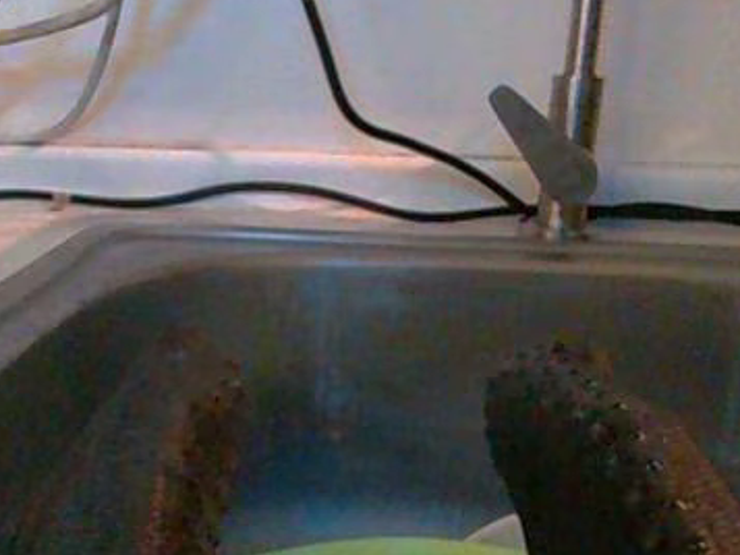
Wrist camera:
### Which lies at a shorter distance from the camera: the spot at 280,462 or the spot at 42,328?
The spot at 42,328.

### How far does the spot at 150,183 lie from the point of view of this shot (cm)?
52.4 cm.

### What's the range from the camera to the spot at 581,539 (cm)?
8.0 cm.

### What's the range from the camera to the spot at 173,462 (cm)?
7.0 cm.

### depth from camera for the spot at 218,406
Answer in cm.
8.5 cm.

